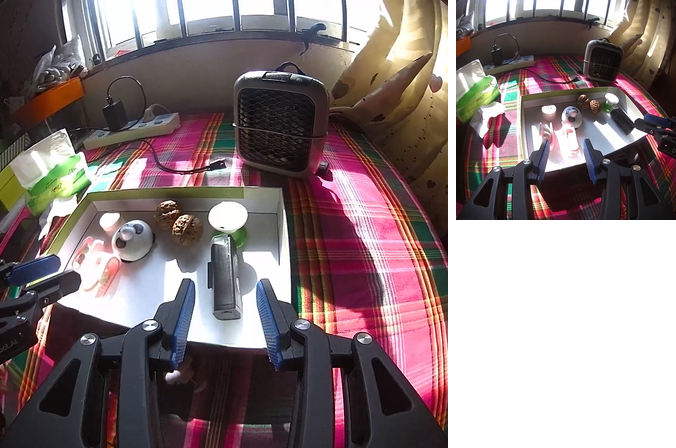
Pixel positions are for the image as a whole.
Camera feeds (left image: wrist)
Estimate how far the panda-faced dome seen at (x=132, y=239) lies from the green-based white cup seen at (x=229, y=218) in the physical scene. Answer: 9.7 centimeters or so.
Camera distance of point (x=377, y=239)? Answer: Approximately 19.1 centimeters.
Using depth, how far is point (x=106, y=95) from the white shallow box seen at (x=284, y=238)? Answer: Just about 68.6 centimeters.
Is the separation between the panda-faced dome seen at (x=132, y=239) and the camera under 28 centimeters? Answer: yes
